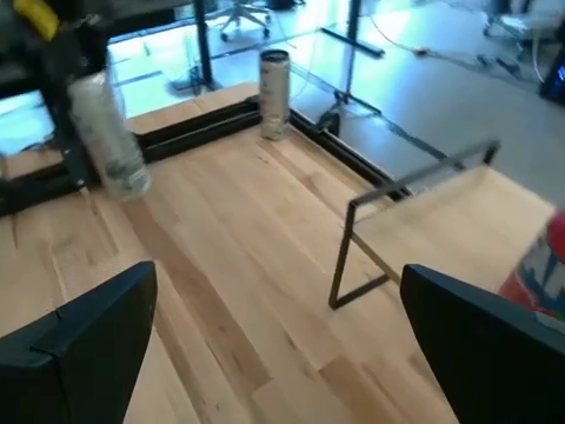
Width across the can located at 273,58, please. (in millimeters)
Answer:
53 millimeters, roughly.
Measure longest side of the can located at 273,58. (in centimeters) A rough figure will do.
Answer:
Approximately 16 centimeters.
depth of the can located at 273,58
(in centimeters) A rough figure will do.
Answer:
It's 65 centimeters away.
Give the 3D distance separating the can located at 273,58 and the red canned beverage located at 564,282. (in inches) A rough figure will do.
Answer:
Approximately 22 inches.
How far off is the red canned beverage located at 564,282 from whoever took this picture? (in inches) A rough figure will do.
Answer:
Estimated at 8 inches.
